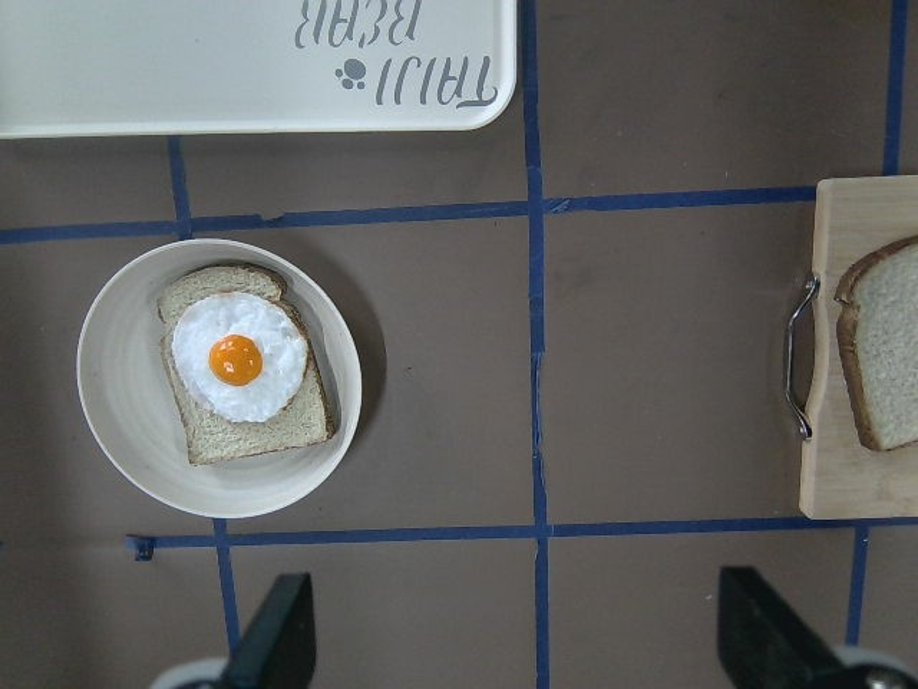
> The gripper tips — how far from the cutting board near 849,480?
approximately 0.407 m
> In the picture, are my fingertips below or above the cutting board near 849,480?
below
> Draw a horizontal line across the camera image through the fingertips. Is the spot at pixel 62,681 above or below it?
below
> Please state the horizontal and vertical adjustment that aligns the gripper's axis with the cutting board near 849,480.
right: 0.261 m, down: 0.072 m
